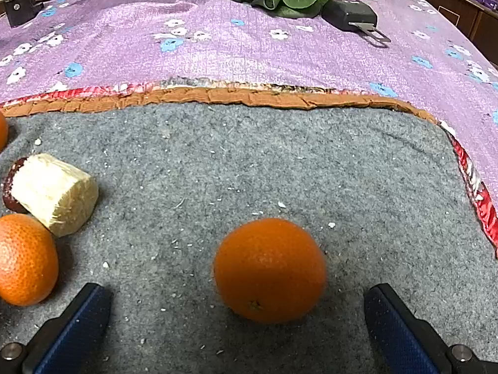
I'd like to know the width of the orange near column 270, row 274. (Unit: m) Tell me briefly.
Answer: The orange near column 270, row 274 is roughly 0.034m across.
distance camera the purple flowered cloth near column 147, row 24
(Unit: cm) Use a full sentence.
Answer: Measured from the camera, the purple flowered cloth near column 147, row 24 is 26.9cm away.
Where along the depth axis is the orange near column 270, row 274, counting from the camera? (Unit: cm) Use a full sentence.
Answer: In this image, the depth of the orange near column 270, row 274 is roughly 8.4cm.
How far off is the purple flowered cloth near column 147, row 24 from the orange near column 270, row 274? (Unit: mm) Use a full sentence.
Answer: In the real scene, the orange near column 270, row 274 and the purple flowered cloth near column 147, row 24 are separated by 294mm, point to point.
